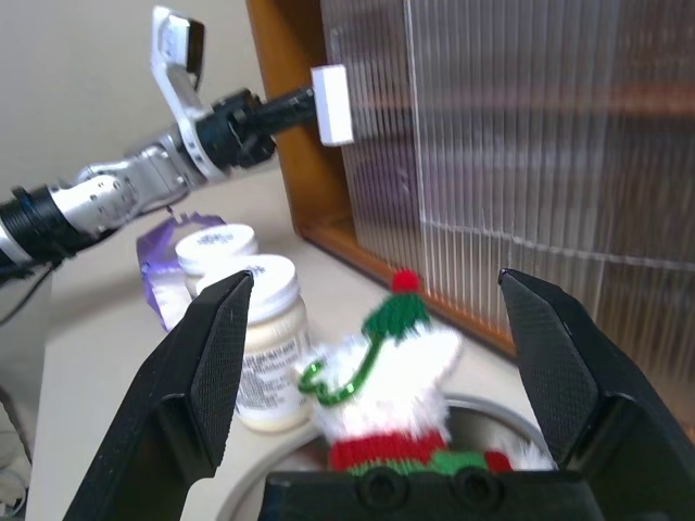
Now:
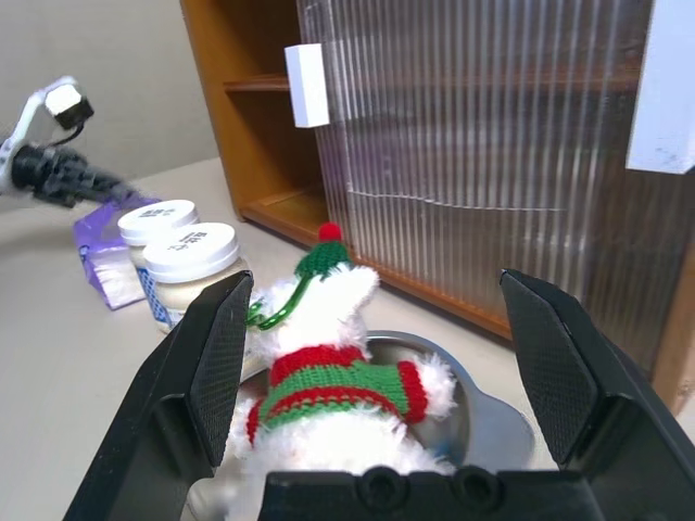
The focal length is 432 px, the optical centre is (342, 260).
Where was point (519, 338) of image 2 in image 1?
on the gripper
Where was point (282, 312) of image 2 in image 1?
[350, 387]
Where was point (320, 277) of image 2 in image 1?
[394, 341]
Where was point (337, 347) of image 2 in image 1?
[413, 435]
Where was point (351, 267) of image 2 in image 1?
[430, 328]
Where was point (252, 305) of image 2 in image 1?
[310, 363]
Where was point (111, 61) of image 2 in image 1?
hidden
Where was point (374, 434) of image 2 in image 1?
out of view
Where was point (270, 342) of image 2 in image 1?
[334, 420]
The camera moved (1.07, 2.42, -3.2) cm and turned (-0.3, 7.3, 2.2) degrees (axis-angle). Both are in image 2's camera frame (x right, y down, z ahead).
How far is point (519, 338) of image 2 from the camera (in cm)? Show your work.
Same point in image 1: it moves with the camera, so can't triangulate
Estimated depth ≈ 9.9 cm
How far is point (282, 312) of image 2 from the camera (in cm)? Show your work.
Same point in image 1: (350, 387)
Lens distortion: small
Without the rotation = (350, 387) rotated by (0.3, -7.3, -2.2) degrees = (300, 386)
Shift in y = 386 - 312 = 74 px
Pixels from centre = 386 - 260 = 126 px
Depth = (focal length · move down - pixels from centre · move ahead) / shift = (432 · 2.42 - 126 · (-3.2)) / 74 = (1045.44 - (-403.2)) / 74 = 1448.64 / 74 = 19.6 cm
